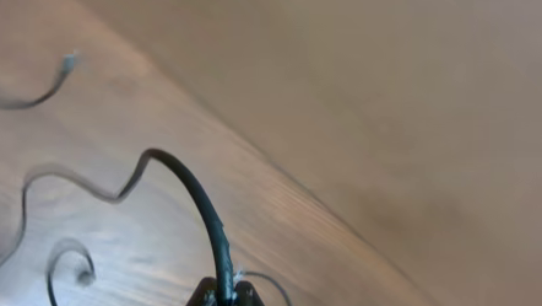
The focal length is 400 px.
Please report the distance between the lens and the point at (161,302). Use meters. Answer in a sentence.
Seen from the camera, the point at (161,302) lies at a depth of 0.521 meters.
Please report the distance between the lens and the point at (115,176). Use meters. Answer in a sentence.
Seen from the camera, the point at (115,176) lies at a depth of 0.524 meters.
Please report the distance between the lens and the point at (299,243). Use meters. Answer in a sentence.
Seen from the camera, the point at (299,243) lies at a depth of 0.702 meters.
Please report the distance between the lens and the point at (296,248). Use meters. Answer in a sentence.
Seen from the camera, the point at (296,248) lies at a depth of 0.695 meters.
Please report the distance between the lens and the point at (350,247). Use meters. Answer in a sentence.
Seen from the camera, the point at (350,247) lies at a depth of 0.782 meters.
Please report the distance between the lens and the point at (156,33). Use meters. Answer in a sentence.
Seen from the camera, the point at (156,33) lies at a depth of 0.562 meters.
